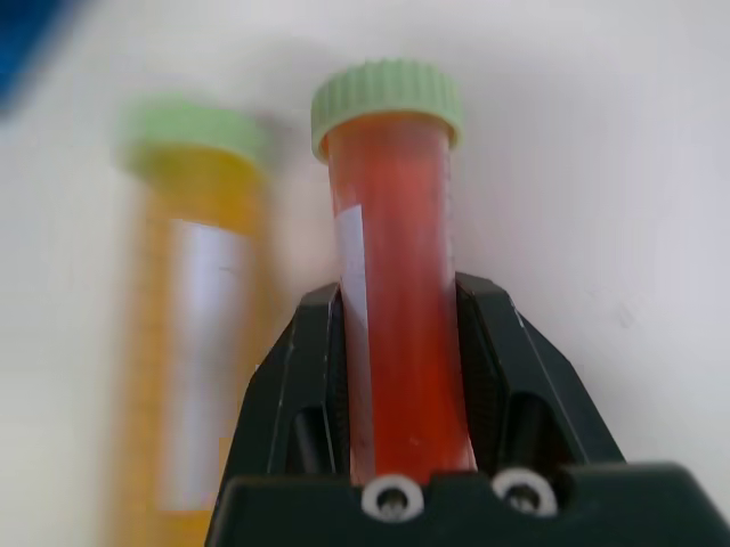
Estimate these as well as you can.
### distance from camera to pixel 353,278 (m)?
around 0.087 meters

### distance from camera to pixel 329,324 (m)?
around 0.079 meters

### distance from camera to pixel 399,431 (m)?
around 0.081 meters

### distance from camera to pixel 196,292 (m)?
around 0.114 meters

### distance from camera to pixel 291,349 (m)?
around 0.073 meters

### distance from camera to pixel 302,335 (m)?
around 0.076 meters

